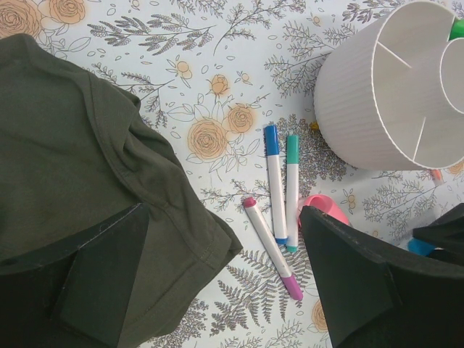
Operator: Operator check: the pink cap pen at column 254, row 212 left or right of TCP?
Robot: Right, that's it.
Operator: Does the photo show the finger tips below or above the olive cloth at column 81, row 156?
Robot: In the photo, the finger tips are below the olive cloth at column 81, row 156.
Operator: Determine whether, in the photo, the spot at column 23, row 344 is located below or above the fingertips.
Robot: In the photo, the spot at column 23, row 344 is below the fingertips.
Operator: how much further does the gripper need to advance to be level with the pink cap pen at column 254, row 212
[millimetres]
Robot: 71 mm in the pointing direction.
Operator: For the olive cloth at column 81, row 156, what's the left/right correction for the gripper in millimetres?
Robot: It's 108 mm to the left.
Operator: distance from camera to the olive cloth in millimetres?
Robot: Somewhere near 213 mm.
